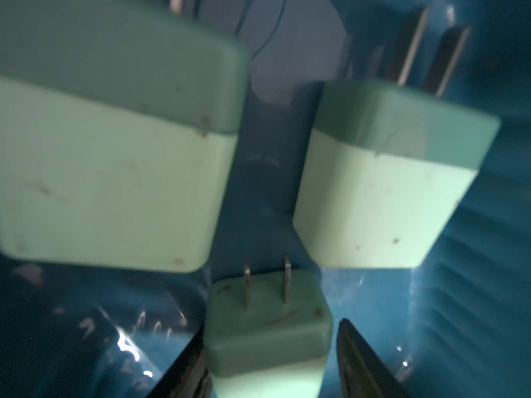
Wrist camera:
how far to the mint plug from the fingertips
0.027 m
